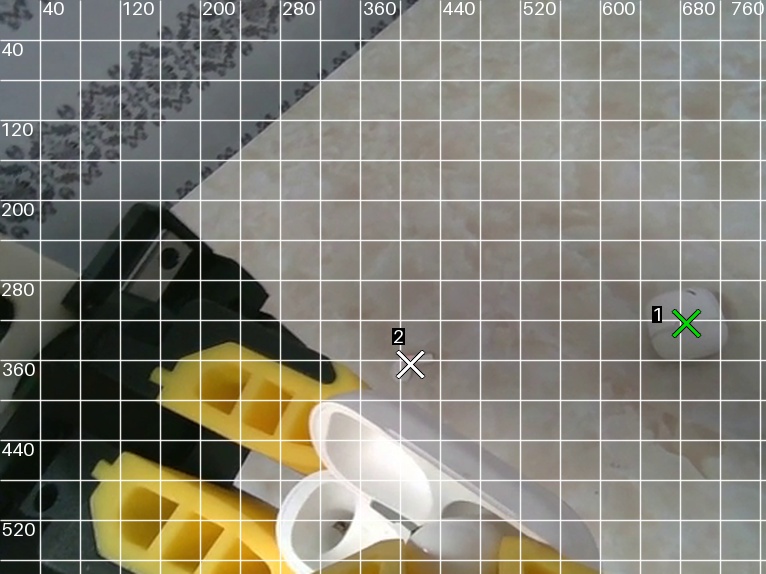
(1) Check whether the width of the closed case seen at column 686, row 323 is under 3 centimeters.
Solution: No
